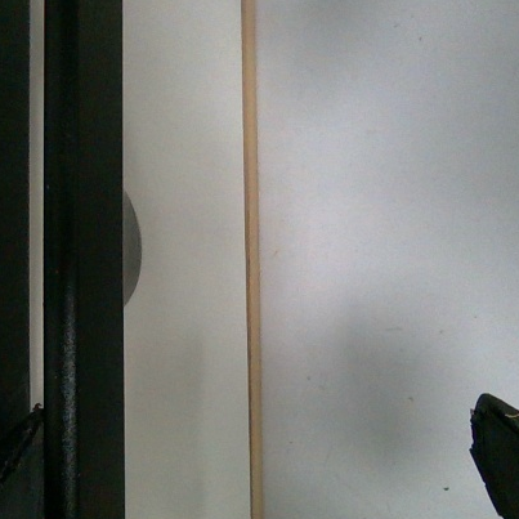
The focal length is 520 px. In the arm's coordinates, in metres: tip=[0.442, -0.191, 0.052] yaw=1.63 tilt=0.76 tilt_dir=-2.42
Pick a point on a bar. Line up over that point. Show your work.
Bar: at (81, 235)
Spot straight below the gripper: (374, 361)
Gap right in the picture ≈ -0.018 m
Gap up in the picture ≈ 0.030 m
Picture right, in the arm's axes = (cos(yaw), sin(yaw)) = (cos(1.63), sin(1.63)) = (-0.059, 0.998)
Picture up, in the arm's axes = (-sin(yaw), cos(yaw)) = (-0.998, -0.059)
Move = gap right × picture right + gap up × picture up = -0.018 × (-0.059, 0.998) + 0.030 × (-0.998, -0.059) = (-0.029, -0.020) m
New position = tip + move = (0.442, -0.191) + (-0.029, -0.020) = (0.413, -0.211) m
Length of the move = √((-0.029)² + (-0.020)²) = 0.035 m
Lined up already (within 0.02 m)? 0.035 ≥ 0.02, so no
